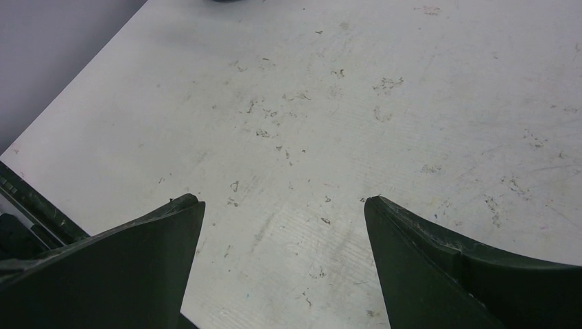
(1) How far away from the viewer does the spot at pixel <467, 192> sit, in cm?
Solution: 29.0
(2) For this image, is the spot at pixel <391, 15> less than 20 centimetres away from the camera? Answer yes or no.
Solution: no
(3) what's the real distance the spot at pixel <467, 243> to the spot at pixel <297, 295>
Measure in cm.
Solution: 23.3
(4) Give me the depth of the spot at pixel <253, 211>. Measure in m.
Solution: 0.344
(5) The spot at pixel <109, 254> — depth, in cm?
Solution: 7.5
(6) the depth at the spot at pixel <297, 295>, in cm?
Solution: 28.8
